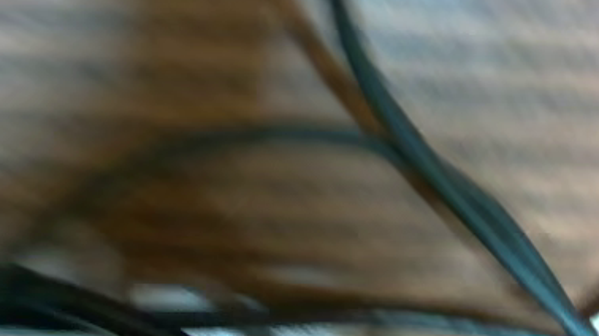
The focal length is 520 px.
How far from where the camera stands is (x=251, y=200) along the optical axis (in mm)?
85

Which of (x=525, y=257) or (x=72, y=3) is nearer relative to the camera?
(x=72, y=3)

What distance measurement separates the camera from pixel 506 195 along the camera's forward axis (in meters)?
0.09

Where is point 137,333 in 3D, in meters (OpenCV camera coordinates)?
(-0.030, 0.030, 0.089)

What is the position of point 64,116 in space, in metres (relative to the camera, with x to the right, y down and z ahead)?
(-0.036, -0.008, 0.077)

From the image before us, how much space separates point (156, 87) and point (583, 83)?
68 millimetres

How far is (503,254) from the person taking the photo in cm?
9.5

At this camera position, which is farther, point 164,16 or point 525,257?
point 525,257

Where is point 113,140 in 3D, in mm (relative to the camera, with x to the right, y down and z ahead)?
(-29, -4, 79)

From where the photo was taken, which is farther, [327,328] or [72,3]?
[327,328]

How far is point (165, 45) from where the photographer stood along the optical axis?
76mm

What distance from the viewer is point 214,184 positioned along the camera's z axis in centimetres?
8.3

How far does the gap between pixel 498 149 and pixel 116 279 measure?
68 mm

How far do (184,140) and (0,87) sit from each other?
0.03m

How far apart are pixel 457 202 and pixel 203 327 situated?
0.164 ft

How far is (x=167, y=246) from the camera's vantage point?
0.09 meters

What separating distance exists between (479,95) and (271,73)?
33 mm

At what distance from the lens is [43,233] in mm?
82

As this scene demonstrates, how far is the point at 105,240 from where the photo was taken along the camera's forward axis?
83mm

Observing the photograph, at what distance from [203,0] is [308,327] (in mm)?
59

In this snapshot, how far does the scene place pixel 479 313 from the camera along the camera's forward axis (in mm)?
98
